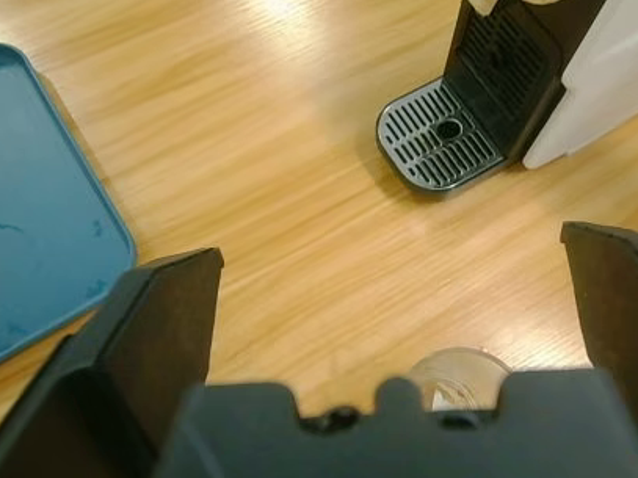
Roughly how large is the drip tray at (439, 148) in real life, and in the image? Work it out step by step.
Real size ≈ 8.2 cm
Opposite edges: (404, 95), (464, 184)
Size in the image = √((464 - 404)² + (184 - 95)²) = 107 px
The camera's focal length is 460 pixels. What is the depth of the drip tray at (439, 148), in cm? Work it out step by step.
Distance = focal length × real size / size in the image = 460 × 8.2 / 107 = 35.3 cm
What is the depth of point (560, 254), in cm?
35.4
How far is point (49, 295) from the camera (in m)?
0.312
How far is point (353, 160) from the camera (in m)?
0.363
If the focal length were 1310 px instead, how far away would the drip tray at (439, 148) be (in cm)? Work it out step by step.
Distance = focal length × real size / size in the image = 1310 × 8.2 / 107 = 100.4 cm
